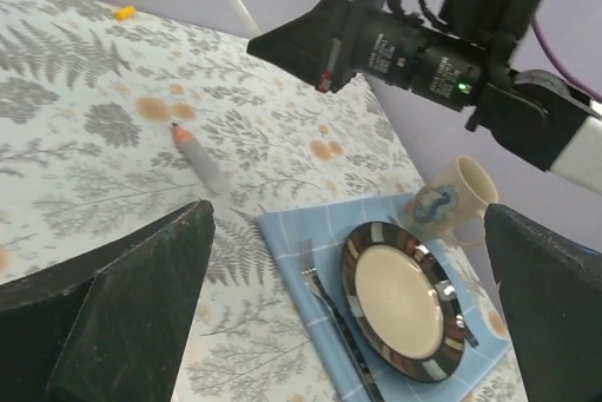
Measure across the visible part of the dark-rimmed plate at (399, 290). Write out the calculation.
Physical size ≈ 22.0 cm
Edge pixels: (363, 225), (445, 379)
Apparent size = sqrt((445 - 363)^2 + (379 - 225)^2) = 174 px
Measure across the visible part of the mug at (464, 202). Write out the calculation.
Physical size ≈ 14.1 cm
Edge pixels: (427, 240), (489, 177)
Apparent size = sqrt((489 - 427)^2 + (240 - 177)^2) = 88 px
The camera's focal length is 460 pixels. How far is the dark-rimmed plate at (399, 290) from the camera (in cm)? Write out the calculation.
Distance = focal length * physical size / apparent size = 460 * 22.0 / 174 = 58.2 cm
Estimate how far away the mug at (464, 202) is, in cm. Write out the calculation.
Distance = focal length * physical size / apparent size = 460 * 14.1 / 88 = 73.7 cm
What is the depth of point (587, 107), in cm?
34.0
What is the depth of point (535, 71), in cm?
37.4
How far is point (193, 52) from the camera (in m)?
0.669
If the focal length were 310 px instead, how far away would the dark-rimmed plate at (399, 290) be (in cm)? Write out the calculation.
Distance = focal length * physical size / apparent size = 310 * 22.0 / 174 = 39.2 cm
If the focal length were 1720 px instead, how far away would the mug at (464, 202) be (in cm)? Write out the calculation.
Distance = focal length * physical size / apparent size = 1720 * 14.1 / 88 = 275.6 cm
